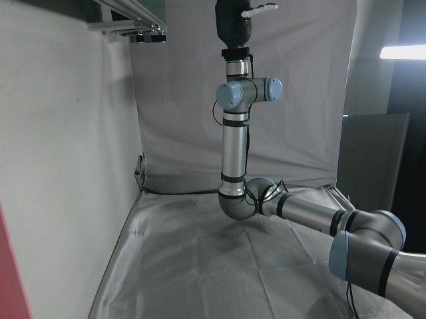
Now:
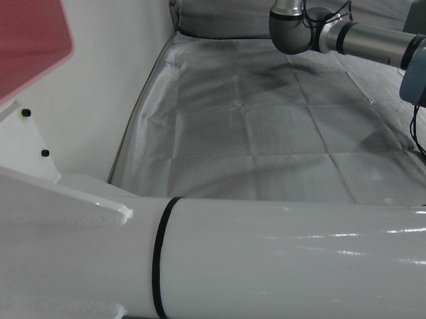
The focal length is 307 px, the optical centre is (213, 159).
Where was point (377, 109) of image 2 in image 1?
[319, 270]
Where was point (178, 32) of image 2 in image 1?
[143, 193]
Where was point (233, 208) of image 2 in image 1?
out of view
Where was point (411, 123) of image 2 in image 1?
[347, 289]
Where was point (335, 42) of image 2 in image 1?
[276, 210]
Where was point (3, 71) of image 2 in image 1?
out of view
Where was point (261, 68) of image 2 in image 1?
[217, 228]
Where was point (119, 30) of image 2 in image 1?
[85, 233]
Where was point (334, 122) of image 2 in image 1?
[282, 290]
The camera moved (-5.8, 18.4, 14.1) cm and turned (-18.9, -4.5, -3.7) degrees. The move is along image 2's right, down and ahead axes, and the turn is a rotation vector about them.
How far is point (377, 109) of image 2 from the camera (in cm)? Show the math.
Same point in image 1: (319, 270)
Lens distortion: small
Corrected for the turn = (319, 270) rotated by (18.9, 4.5, 3.7) degrees = (335, 173)
Shift in y = 173 − 109 = 64 px
Pixels from centre = 173 − 159 = 14 px
Depth = (focal length × move down − pixels from centre × move ahead) ÷ shift = (307 × 18.4 − 14 × 14.1) ÷ 64 = (5648.8 − 197.4) ÷ 64 = 5451.4 ÷ 64 = 85.2 cm
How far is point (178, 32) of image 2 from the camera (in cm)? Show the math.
Same point in image 1: (143, 193)
Lens distortion: small
Corrected for the turn = (143, 193) rotated by (18.9, 4.5, 3.7) degrees = (168, 87)
Shift in y = 87 − 32 = 55 px
Pixels from centre = 87 − 159 = -72 px
Depth = (focal length × move down − pixels from centre × move ahead) ÷ shift = (307 × 18.4 − (-72) × 14.1) ÷ 55 = (5648.8 − (-1015.2)) ÷ 55 = 6664 ÷ 55 = 121.2 cm
